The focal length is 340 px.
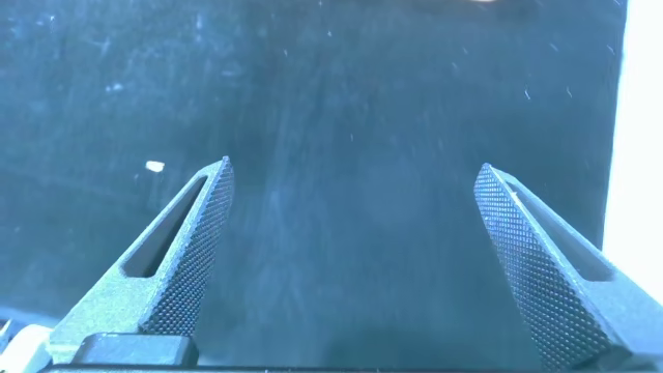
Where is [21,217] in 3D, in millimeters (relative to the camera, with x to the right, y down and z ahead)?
(-364, 32, 394)

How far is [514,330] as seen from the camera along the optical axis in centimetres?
34.0

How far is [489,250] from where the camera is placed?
351mm

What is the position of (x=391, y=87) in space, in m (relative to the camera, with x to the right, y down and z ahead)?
(0.071, -0.117, 0.386)

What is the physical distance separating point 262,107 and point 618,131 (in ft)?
1.293

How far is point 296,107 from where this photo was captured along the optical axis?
390 millimetres

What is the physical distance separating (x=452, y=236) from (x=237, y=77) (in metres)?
0.305

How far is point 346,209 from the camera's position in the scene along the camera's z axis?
36.9cm

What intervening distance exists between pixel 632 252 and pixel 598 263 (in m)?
0.355

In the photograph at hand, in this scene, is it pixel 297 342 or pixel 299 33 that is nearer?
pixel 297 342

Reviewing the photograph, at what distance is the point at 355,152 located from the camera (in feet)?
1.239

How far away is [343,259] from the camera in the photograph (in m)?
0.361

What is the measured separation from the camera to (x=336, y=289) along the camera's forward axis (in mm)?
357

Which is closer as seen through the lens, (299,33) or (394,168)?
(394,168)

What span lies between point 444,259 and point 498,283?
0.194ft

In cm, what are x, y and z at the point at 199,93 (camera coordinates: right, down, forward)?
(-15.5, -11.5, 40.0)

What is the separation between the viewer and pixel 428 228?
0.360 m

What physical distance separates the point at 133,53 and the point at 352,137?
0.292m

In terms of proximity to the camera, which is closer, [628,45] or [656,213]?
[656,213]

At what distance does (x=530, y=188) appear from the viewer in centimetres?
35.7

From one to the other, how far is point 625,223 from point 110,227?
562 millimetres
